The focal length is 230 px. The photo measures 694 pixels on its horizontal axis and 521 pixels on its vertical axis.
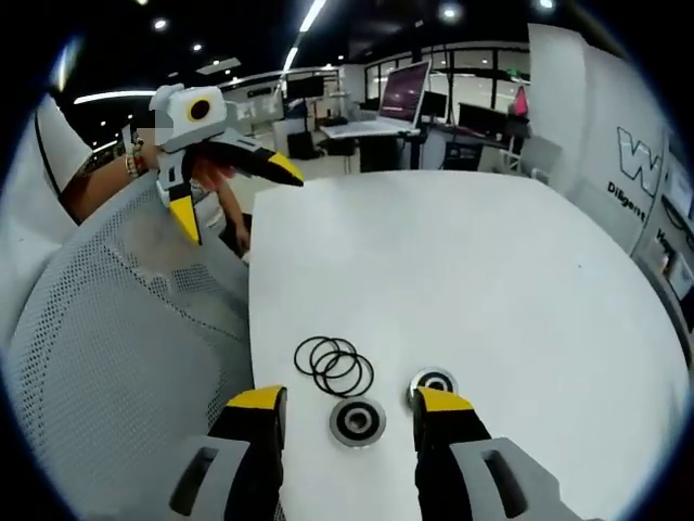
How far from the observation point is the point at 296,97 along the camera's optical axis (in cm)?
265.6

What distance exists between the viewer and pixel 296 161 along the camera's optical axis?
3.158 meters

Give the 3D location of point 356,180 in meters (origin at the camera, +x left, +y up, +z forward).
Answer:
(-0.015, 0.229, 0.523)

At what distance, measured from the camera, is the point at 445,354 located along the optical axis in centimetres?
20.4

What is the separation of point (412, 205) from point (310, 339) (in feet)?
1.085

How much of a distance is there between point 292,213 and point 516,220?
1.587ft

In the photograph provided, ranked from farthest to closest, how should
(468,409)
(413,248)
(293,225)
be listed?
1. (293,225)
2. (413,248)
3. (468,409)

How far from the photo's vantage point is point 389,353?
20.8 centimetres

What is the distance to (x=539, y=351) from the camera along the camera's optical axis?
19.1cm

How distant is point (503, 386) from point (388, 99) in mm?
904

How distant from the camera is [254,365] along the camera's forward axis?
19.7 centimetres

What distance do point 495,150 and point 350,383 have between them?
2.398m

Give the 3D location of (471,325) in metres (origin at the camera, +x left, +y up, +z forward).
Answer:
(-0.135, -0.055, 0.226)

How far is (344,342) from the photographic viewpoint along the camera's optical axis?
218 mm

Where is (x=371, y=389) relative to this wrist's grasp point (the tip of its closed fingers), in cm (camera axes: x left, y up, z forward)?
(-1.5, -3.7, 5.7)

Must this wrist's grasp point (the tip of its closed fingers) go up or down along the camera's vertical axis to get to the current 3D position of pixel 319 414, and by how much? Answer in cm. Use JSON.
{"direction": "down", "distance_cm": 5.4}

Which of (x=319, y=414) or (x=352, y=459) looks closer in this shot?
(x=352, y=459)

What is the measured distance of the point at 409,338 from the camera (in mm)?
219

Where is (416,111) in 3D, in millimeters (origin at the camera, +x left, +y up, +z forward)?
(-187, 458, 502)

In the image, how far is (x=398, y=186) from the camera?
1.640 feet

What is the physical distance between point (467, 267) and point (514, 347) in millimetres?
133

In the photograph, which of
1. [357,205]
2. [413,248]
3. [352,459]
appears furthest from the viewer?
[357,205]

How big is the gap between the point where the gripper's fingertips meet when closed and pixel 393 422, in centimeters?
7.6

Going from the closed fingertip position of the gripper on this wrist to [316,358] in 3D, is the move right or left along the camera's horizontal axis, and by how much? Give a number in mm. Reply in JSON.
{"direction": "left", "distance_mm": 36}

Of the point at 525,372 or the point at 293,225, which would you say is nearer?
the point at 525,372

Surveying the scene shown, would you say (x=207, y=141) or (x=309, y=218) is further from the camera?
(x=309, y=218)

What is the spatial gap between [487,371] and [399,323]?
107 millimetres
